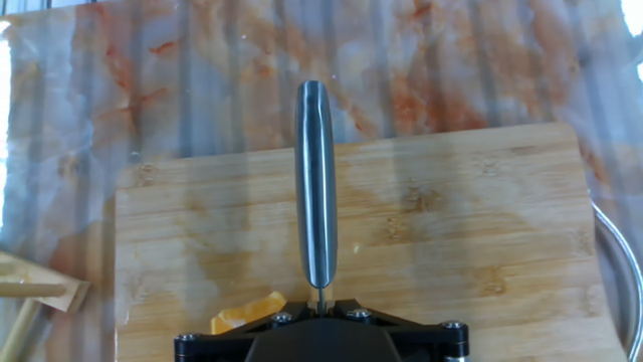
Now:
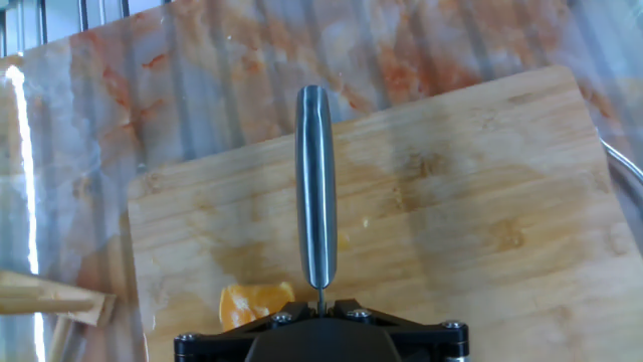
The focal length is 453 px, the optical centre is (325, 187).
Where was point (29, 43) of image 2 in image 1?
[31, 5]
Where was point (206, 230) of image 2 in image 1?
[194, 232]
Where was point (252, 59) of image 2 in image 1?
[264, 63]
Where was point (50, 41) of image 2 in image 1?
[54, 7]
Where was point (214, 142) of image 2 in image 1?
[213, 141]
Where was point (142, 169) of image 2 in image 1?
[134, 158]
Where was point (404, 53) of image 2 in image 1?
[416, 84]
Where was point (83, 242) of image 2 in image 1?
[62, 223]
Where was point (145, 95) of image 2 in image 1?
[148, 80]
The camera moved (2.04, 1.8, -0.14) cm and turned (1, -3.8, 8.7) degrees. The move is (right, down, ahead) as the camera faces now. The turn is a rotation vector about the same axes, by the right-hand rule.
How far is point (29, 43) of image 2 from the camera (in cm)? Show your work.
In image 1: (31, 5)
Lens distortion: small
Without the rotation = (31, 5) rotated by (-1, 3.8, -8.7) degrees = (51, 63)
Parallax in x = 51 - 29 = 22 px
Pixels from centre = 51 - 325 = -274 px
Depth = (focal length · move right - pixels from centre · move ahead) / parallax = (453 · 2.04 - (-274) · (-0.14)) / 22 = (924.12 - 38.36) / 22 = 885.76 / 22 = 40.3 cm
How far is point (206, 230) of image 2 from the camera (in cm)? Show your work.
In image 1: (194, 232)
Lens distortion: small
Without the rotation = (194, 232) rotated by (-1, 3.8, -8.7) degrees = (234, 256)
Parallax in x = 234 - 206 = 28 px
Pixels from centre = 234 - 325 = -91 px
Depth = (focal length · move right - pixels from centre · move ahead) / parallax = (453 · 2.04 - (-91) · (-0.14)) / 28 = (924.12 - 12.74) / 28 = 911.38 / 28 = 32.5 cm
